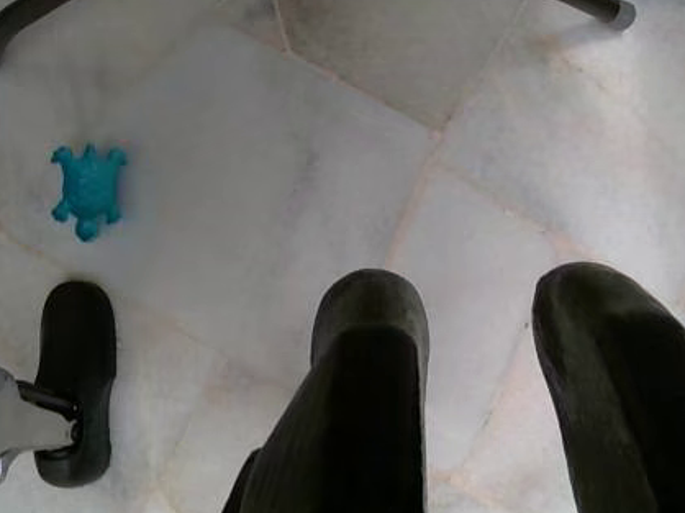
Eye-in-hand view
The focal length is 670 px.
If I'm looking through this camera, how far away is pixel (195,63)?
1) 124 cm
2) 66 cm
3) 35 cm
2
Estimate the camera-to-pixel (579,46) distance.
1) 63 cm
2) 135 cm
1
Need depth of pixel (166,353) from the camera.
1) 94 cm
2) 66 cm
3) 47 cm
2
